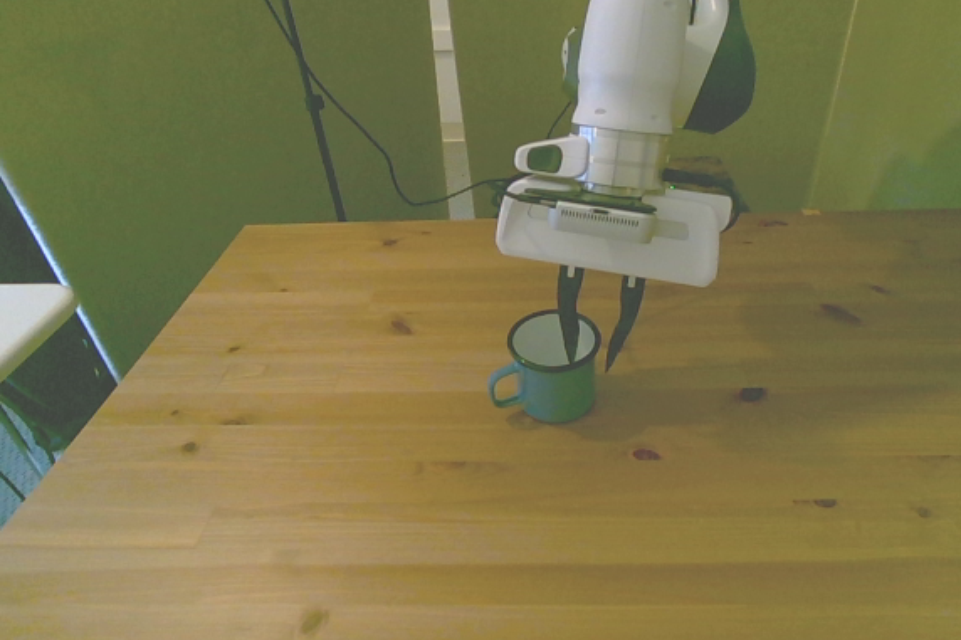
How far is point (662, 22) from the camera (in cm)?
50.8
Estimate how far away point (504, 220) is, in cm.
59.1
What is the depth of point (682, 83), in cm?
59.5
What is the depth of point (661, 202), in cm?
55.6
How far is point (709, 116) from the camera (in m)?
0.610
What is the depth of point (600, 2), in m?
0.519
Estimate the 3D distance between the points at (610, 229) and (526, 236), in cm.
7.6
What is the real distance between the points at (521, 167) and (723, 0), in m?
0.264
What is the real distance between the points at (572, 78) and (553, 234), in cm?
14.1
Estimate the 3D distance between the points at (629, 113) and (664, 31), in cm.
6.7
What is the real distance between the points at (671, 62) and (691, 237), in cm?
14.4
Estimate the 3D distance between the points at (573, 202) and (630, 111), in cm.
9.6
